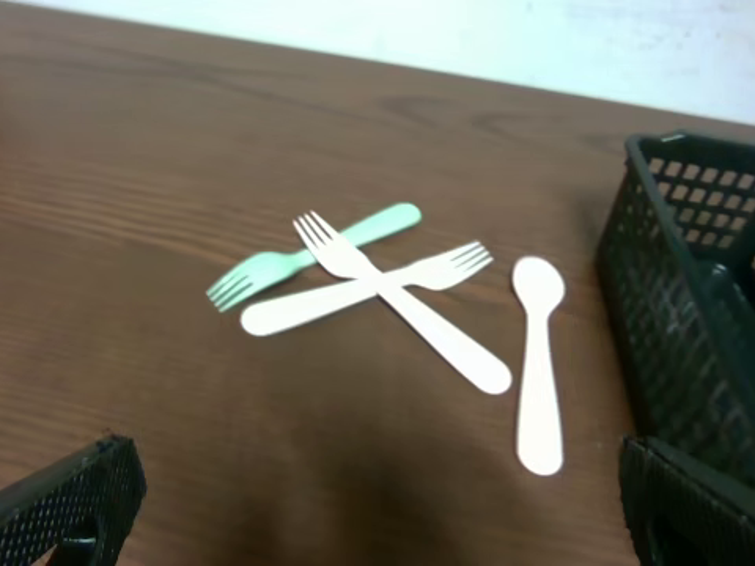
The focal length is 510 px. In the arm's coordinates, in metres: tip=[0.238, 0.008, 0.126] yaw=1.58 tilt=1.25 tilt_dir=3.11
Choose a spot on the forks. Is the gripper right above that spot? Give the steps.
Forks: pixel (387, 291)
Going straight down, the gripper lands: below the picture
Offset right in the picture ≈ 0.024 m
Offset up in the picture ≈ 0.172 m
Picture right, in the arm's axes = (cos(yaw), sin(yaw)) = (cos(1.58), sin(1.58)) = (-0.009, 1.000)
Picture up, in the arm's axes = (-sin(yaw), cos(yaw)) = (-1.000, -0.009)
Move = offset right × picture right + offset up × picture up = 0.024 × (-0.009, 1.000) + 0.172 × (-1.000, -0.009) = (-0.172, 0.022) m
Goal = tip + move = (0.238, 0.008) + (-0.172, 0.022) = (0.066, 0.030) m
Distance to move = √((-0.172)² + 0.022²) = 0.173 m
Lined up (within 0.02 m)? 0.173 ≥ 0.02, so no
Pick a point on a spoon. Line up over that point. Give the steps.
Spoon: pixel (540, 368)
Going straight down, the gripper lands: below the picture
Offset right in the picture ≈ 0.111 m
Offset up in the picture ≈ 0.128 m
Picture right, in the arm's axes = (cos(yaw), sin(yaw)) = (cos(1.58), sin(1.58)) = (-0.009, 1.000)
Picture up, in the arm's axes = (-sin(yaw), cos(yaw)) = (-1.000, -0.009)
Move = offset right × picture right + offset up × picture up = 0.111 × (-0.009, 1.000) + 0.128 × (-1.000, -0.009) = (-0.129, 0.110) m
Goal = tip + move = (0.238, 0.008) + (-0.129, 0.110) = (0.109, 0.118) m
Distance to move = √((-0.129)² + 0.110²) = 0.170 m
Lined up to begin with (within 0.02 m)? 0.170 ≥ 0.02, so no
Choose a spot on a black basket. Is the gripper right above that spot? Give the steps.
Black basket: pixel (751, 299)
Going straight down, the gripper lands: below the picture
Offset right in the picture ≈ 0.272 m
Offset up in the picture ≈ 0.195 m
Picture right, in the arm's axes = (cos(yaw), sin(yaw)) = (cos(1.58), sin(1.58)) = (-0.009, 1.000)
Picture up, in the arm's axes = (-sin(yaw), cos(yaw)) = (-1.000, -0.009)
Move = offset right × picture right + offset up × picture up = 0.272 × (-0.009, 1.000) + 0.195 × (-1.000, -0.009) = (-0.197, 0.270) m
Goal = tip + move = (0.238, 0.008) + (-0.197, 0.270) = (0.041, 0.278) m
Distance to move = √((-0.197)² + 0.270²) = 0.334 m
Lined up (within 0.02 m)? 0.334 ≥ 0.02, so no
